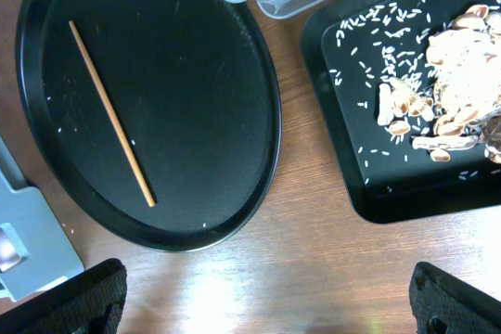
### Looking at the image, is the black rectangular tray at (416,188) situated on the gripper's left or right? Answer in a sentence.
Relative to the end effector, the black rectangular tray at (416,188) falls on the right.

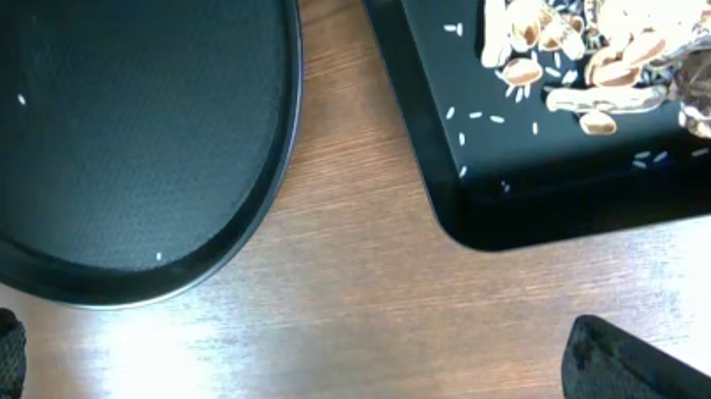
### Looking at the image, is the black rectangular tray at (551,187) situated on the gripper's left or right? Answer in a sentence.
Relative to the end effector, the black rectangular tray at (551,187) falls on the right.

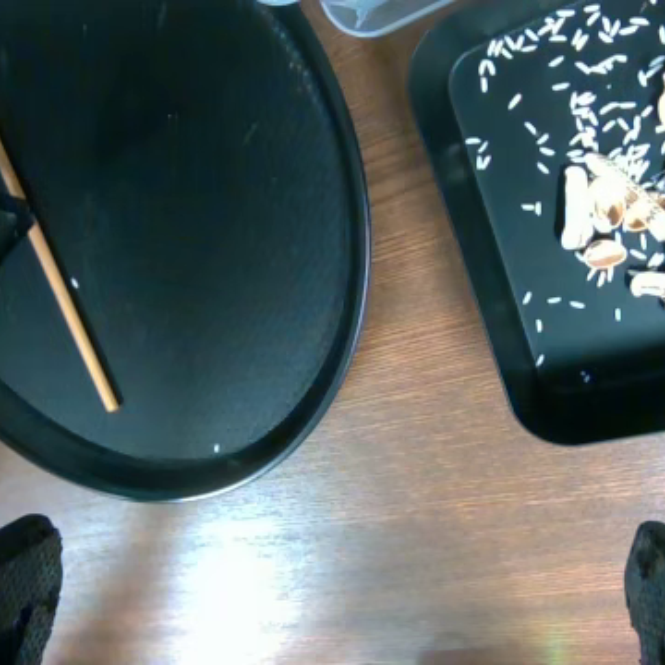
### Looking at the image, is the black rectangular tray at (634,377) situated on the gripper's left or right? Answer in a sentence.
Relative to the end effector, the black rectangular tray at (634,377) falls on the right.

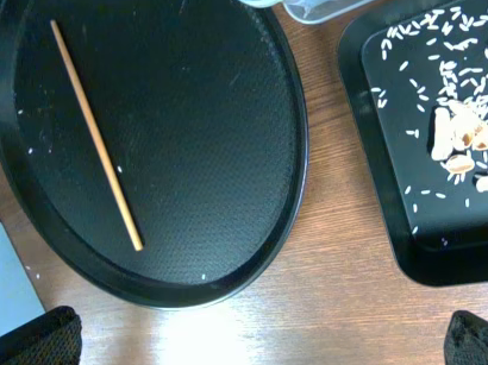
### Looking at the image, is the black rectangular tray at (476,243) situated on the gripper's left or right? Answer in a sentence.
Relative to the end effector, the black rectangular tray at (476,243) falls on the right.

